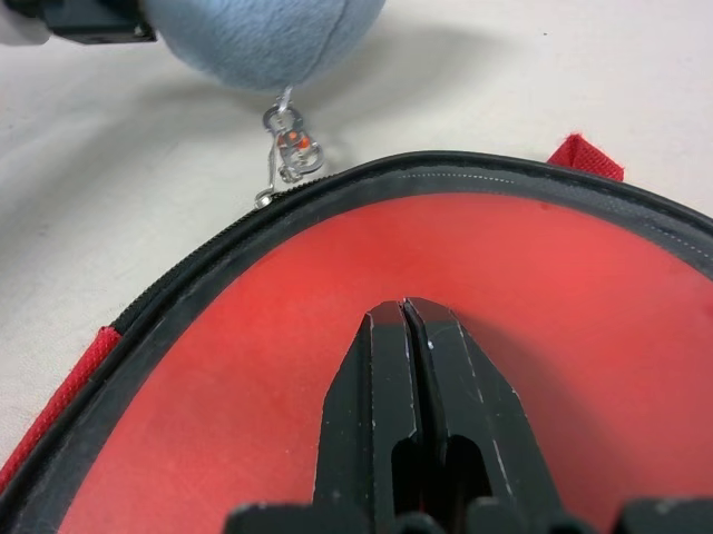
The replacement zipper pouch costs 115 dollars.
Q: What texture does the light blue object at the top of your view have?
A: Soft and fuzzy, like felt
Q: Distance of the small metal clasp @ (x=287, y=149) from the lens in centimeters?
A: about 16.2 centimetres
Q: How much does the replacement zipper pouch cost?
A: 115 dollars
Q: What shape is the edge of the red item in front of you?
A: Curved, like an arc
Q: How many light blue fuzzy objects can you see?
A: One
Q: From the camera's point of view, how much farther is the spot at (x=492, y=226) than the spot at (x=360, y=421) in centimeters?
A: about 5.9 centimetres
